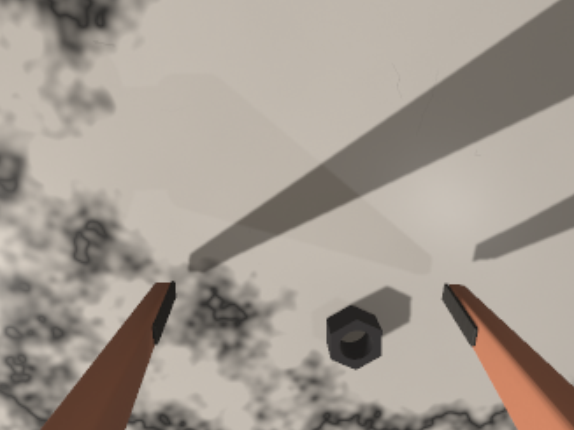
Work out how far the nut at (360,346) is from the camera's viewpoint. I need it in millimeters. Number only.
140
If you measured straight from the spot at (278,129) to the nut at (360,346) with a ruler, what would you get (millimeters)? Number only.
75
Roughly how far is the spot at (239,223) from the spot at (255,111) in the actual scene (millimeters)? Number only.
34
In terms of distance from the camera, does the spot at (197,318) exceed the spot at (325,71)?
Yes.
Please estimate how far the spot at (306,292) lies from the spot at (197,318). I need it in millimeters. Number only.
36
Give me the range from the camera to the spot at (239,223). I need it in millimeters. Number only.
126
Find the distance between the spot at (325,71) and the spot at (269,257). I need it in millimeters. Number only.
57
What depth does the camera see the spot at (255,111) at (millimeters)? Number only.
115
